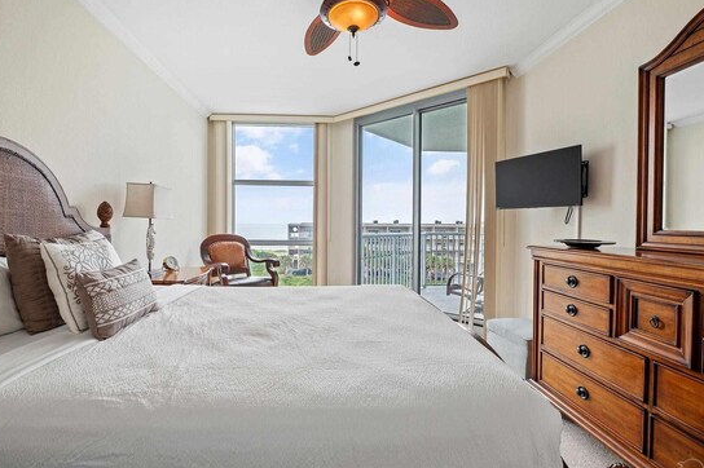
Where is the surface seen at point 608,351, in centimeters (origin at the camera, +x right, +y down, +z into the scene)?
(121, 55, 176)

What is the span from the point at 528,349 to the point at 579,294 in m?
0.67

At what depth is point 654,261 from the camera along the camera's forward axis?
1.50 meters

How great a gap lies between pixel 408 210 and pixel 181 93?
9.38 ft

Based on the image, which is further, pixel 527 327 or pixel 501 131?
pixel 501 131

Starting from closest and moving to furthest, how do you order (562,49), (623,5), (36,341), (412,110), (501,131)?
1. (36,341)
2. (623,5)
3. (562,49)
4. (501,131)
5. (412,110)

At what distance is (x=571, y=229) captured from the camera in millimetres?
2718

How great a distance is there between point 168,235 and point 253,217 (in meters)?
1.45

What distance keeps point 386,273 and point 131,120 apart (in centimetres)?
328

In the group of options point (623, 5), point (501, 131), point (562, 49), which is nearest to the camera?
point (623, 5)

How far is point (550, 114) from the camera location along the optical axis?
2.91 m

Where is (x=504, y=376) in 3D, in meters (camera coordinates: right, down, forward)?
(0.41, 0.38, 0.98)

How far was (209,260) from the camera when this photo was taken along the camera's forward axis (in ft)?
12.9

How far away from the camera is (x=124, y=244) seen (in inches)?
106

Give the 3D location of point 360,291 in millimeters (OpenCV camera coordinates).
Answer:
(44, 346, 2136)

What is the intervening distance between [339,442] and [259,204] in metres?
4.35

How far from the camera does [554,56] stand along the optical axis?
9.33ft

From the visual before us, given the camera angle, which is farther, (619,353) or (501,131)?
(501,131)

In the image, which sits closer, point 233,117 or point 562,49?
point 562,49

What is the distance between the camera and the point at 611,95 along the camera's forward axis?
2360 mm

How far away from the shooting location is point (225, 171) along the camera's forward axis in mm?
4628

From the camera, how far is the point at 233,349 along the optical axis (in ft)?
3.83

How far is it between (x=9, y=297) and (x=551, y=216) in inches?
131
